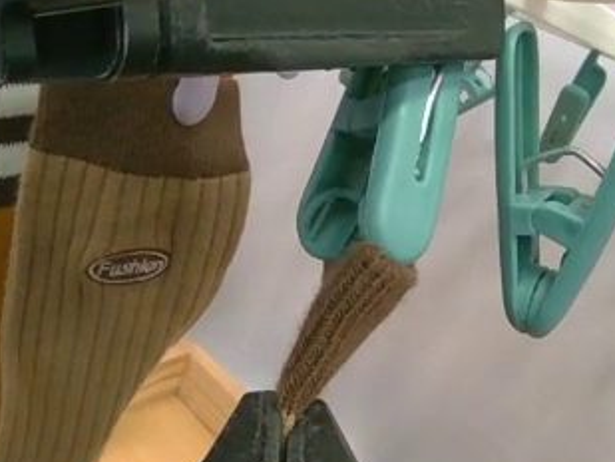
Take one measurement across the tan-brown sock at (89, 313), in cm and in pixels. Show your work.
Actual size ≈ 5.8 cm
Edges: (6, 300), (186, 330)
Apparent size = √((186 − 6)² + (330 − 300)²) = 182 px
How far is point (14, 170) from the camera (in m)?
0.26
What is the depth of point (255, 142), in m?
0.69
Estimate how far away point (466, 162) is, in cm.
59.1
